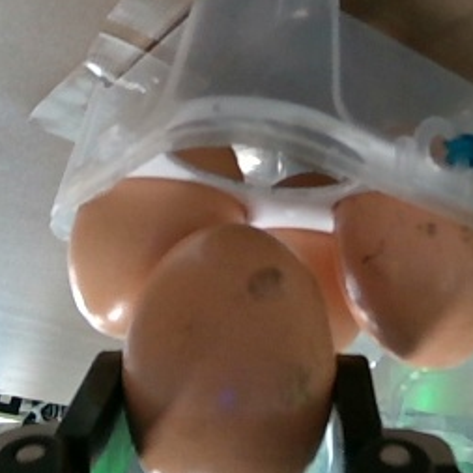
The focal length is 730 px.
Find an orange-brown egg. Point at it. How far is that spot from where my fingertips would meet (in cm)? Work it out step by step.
Where the fingertips would meet: pixel (235, 393), depth ≈ 16.4 cm
Orange-brown egg: pixel (131, 225), depth ≈ 16.8 cm
Forward = object depth − fingertip depth = 16.8 − 16.4 = 0.4 cm
Right of the fingertips ≈ -2.4 cm
Down from the fingertips ≈ -3.8 cm
Distance = √(forward² + right² + down²) = √(0.4² + (-2.4)² + (-3.8)²) = 4.5 cm
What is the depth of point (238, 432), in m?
0.129
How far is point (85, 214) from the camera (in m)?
0.172
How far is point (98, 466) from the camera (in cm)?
12.9
